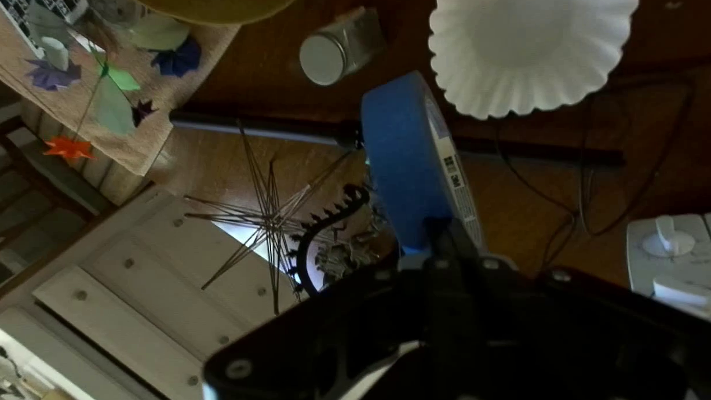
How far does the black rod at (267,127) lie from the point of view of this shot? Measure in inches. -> It's roughly 21.1 inches from the lens.
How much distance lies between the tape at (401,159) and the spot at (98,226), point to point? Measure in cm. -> About 159.5 centimeters, straight-line.
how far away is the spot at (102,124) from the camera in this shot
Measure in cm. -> Maybe 51.2 centimeters.
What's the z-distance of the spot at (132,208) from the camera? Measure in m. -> I'd estimate 1.574 meters.
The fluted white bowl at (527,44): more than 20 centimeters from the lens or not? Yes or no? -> Yes
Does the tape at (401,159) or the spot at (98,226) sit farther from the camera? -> I think the spot at (98,226).
